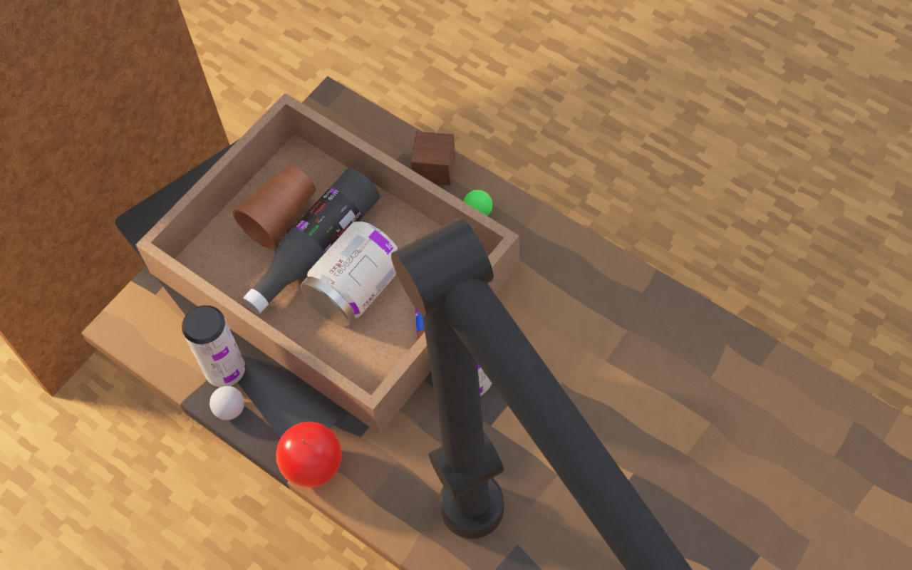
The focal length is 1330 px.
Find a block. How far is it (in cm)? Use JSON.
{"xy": [434, 157], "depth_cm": 180.3}
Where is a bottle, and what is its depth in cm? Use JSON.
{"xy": [314, 235], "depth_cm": 174.3}
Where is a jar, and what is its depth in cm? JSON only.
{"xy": [350, 273], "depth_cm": 168.1}
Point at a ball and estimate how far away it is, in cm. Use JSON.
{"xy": [479, 201], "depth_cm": 178.0}
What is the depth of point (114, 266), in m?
2.352
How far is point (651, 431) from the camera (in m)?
1.648
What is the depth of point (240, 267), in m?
1.792
